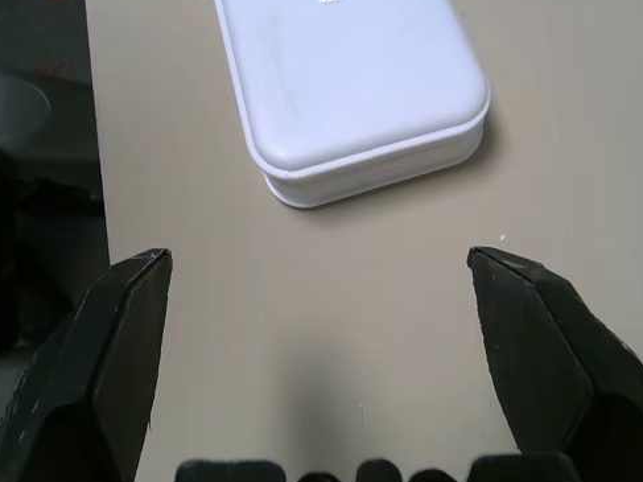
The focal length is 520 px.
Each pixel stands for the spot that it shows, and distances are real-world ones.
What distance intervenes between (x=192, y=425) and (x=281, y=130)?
4.30 inches

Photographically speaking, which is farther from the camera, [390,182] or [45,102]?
[45,102]

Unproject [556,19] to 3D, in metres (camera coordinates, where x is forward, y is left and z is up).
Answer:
(0.216, -0.095, 0.090)

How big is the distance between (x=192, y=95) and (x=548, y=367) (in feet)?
0.62

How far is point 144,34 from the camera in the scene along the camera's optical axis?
244 mm

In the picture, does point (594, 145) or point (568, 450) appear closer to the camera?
point (568, 450)

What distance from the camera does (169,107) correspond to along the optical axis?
0.23 meters

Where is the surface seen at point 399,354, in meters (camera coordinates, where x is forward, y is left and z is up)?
(0.180, -0.026, -0.039)

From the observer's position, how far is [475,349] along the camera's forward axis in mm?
178

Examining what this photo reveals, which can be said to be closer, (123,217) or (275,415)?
(275,415)

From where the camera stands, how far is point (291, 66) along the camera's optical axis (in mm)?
194

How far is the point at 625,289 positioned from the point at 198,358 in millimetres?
147

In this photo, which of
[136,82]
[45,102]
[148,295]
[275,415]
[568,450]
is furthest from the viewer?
[45,102]

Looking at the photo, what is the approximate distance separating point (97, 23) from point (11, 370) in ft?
0.74

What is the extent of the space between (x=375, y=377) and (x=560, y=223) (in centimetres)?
8.4

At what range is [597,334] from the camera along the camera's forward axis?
0.09 m

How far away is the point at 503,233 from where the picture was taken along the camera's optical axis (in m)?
0.19

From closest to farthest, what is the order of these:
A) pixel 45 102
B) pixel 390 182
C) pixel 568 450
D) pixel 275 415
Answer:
pixel 568 450 → pixel 275 415 → pixel 390 182 → pixel 45 102

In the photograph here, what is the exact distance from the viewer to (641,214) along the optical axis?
18.5cm

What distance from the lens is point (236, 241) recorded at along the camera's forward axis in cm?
20.2

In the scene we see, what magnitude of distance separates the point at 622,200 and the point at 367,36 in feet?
0.35

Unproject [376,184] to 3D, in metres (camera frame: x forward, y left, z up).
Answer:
(0.201, -0.021, 0.022)

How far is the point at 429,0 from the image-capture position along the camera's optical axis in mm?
200
